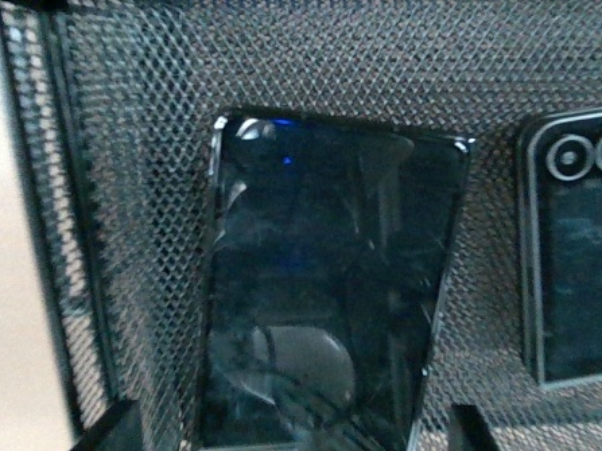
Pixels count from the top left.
Input: What's the distance from my viewpoint to the spot at (23,440)?
Output: Around 32.7cm
Input: If I'm looking through this camera, how far away is the spot at (46,233)?
Output: Around 14.3cm
Input: What's the range from the camera to the spot at (105,372)?
Output: Around 16.6cm
